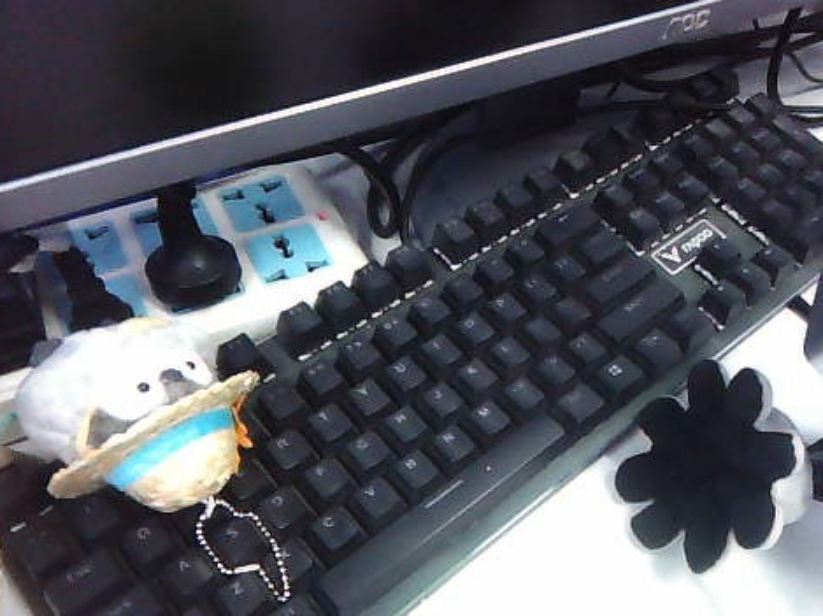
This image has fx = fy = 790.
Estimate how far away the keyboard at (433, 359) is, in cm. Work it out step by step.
Actual size ≈ 13.1 cm
Edge pixels: (379, 263), (521, 515)
Size in the image = √((521 − 379)² + (515 − 263)²) = 289 px
Depth = focal length × actual size ÷ size in the image = 790 × 13.1 ÷ 289 = 35.8 cm
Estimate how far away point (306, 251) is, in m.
0.388
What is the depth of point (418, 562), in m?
0.304
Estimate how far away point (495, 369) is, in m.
0.348
